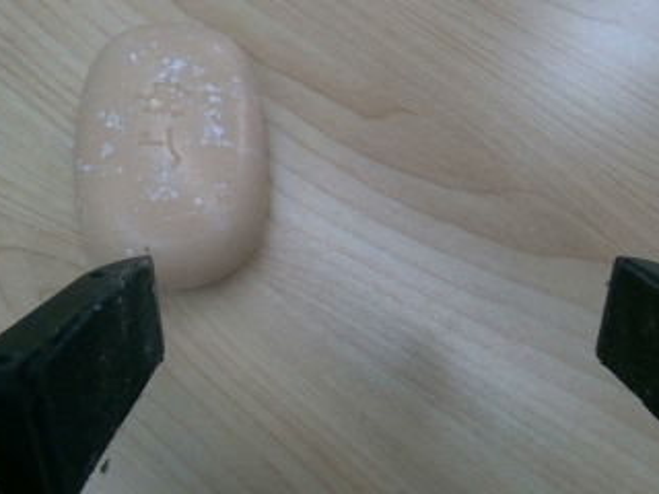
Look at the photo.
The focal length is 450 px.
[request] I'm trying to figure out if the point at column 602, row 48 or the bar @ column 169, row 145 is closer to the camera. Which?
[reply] the bar @ column 169, row 145
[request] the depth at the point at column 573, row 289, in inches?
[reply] 6.0 inches
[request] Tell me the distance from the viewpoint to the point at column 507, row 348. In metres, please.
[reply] 0.146 metres
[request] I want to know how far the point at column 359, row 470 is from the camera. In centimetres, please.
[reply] 13.4 centimetres
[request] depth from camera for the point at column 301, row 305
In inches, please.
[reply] 5.8 inches
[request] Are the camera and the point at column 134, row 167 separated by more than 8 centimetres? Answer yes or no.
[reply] yes
